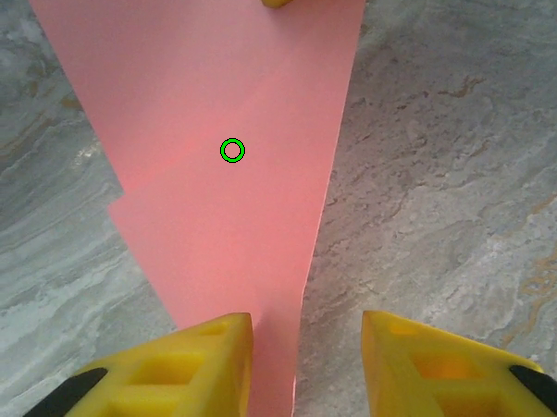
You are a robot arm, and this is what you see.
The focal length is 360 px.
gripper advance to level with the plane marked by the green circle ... 4.5 centimetres
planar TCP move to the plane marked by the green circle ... left 2.4 centimetres, then up 3.4 centimetres
